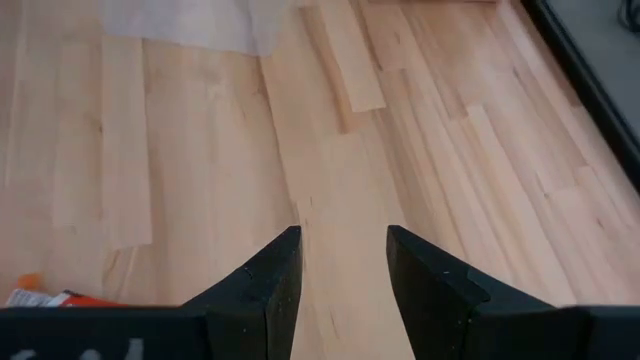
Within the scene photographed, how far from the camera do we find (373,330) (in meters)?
0.30

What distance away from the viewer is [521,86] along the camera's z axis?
41.6cm

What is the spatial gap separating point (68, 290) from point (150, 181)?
11.8 cm

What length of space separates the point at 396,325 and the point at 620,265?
0.828ft

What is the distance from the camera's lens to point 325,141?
0.37 metres

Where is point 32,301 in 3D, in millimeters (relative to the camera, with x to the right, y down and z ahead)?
(-231, 97, 261)

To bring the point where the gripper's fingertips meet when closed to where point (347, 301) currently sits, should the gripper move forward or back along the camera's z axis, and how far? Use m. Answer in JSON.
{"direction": "forward", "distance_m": 0.197}

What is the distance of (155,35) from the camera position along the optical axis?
0.40 meters

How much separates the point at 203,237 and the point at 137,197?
0.266 ft

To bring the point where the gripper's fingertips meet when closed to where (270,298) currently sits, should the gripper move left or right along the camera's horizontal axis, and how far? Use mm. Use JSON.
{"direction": "left", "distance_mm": 20}

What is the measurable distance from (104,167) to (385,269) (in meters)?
0.31

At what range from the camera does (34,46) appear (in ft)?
1.26

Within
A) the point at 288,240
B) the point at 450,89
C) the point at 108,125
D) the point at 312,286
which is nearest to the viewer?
the point at 288,240

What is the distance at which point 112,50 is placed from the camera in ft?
1.28

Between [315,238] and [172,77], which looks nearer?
[315,238]

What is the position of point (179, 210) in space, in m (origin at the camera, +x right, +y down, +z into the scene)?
(-0.139, 0.029, 0.326)

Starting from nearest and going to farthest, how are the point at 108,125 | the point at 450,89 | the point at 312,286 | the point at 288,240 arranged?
the point at 288,240
the point at 312,286
the point at 108,125
the point at 450,89

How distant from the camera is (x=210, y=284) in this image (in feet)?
0.99

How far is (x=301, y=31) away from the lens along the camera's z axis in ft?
1.38

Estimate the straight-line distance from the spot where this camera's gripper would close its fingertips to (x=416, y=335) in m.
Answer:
0.04

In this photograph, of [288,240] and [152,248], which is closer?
[288,240]

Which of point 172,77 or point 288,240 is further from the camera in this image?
point 172,77

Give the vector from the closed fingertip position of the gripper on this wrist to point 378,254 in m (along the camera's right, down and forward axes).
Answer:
(0.050, 0.054, 0.215)

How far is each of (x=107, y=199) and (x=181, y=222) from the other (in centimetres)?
8.0

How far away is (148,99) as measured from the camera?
36.9 centimetres

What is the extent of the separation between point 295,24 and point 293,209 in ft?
0.83

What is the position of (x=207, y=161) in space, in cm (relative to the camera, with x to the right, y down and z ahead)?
(-11.8, -2.2, 34.7)
